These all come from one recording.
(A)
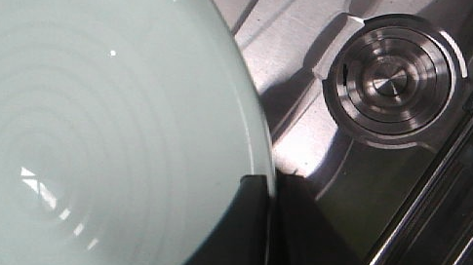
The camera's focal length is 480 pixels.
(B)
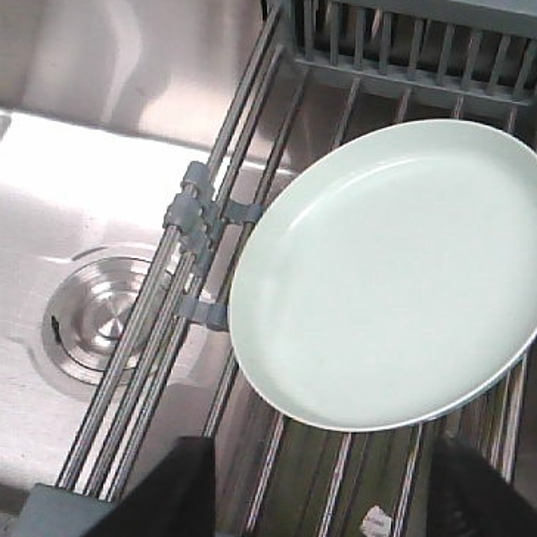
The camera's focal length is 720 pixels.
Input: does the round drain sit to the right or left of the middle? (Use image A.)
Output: right
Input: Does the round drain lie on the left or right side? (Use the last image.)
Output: left
